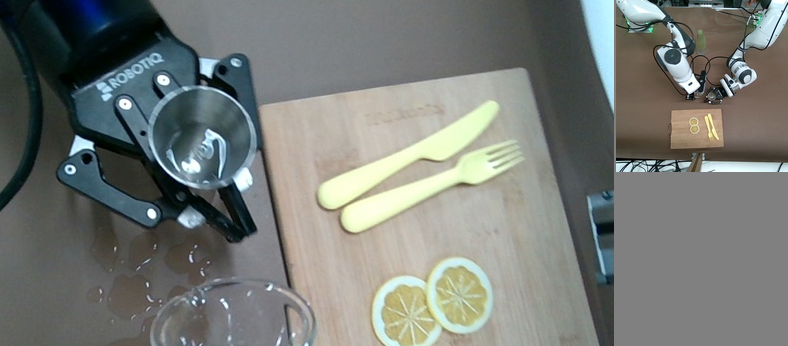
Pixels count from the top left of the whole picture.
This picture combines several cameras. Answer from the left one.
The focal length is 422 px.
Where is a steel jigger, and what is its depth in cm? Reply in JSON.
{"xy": [197, 137], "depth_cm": 20.4}
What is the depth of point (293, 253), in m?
0.316
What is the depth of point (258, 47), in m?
0.347
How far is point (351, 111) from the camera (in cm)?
33.3
